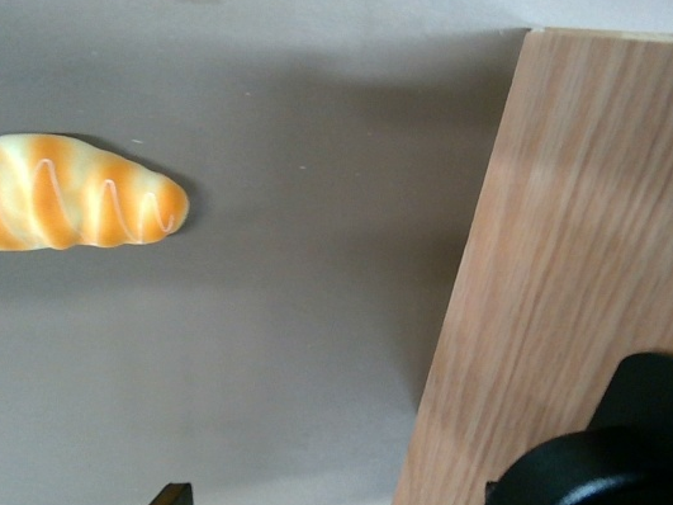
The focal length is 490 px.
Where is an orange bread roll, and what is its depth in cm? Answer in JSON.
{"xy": [42, 189], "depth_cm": 24.6}
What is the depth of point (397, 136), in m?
0.325
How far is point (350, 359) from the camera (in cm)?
40.8
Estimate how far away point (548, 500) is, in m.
0.118
